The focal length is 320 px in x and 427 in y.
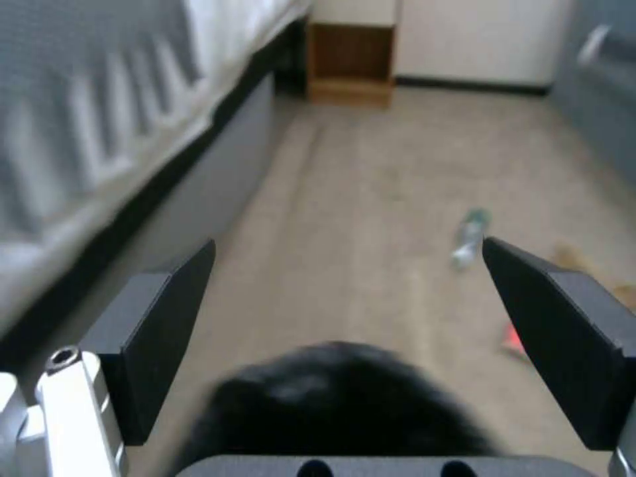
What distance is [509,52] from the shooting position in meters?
1.648

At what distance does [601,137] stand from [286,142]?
3.926ft

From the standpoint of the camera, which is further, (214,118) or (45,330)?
(214,118)

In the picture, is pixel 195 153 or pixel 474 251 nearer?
pixel 195 153

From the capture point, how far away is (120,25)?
1.303 ft

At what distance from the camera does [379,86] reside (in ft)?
5.126

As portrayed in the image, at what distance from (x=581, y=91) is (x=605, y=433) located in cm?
172.3

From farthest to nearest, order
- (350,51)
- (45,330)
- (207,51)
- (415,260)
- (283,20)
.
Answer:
(350,51) → (283,20) → (415,260) → (207,51) → (45,330)

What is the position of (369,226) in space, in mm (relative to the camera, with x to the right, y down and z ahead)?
(138, -33, 909)

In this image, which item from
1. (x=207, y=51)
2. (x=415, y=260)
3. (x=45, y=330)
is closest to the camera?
(x=45, y=330)

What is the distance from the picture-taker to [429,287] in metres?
0.748

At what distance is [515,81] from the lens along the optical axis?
1.704m

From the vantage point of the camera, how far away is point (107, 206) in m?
0.421

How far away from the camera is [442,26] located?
5.418 feet

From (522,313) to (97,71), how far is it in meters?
0.446

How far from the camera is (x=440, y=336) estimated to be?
65.4 centimetres

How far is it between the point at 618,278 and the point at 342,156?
2.703ft

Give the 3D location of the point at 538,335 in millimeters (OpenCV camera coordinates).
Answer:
(69, 22, 102)

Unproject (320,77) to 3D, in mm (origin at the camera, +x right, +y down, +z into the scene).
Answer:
(3, -624, 1637)

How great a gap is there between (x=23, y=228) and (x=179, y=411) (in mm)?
332

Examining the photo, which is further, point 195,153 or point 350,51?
point 350,51

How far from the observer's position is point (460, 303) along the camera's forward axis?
71.4 cm

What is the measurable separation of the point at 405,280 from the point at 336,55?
1234 millimetres
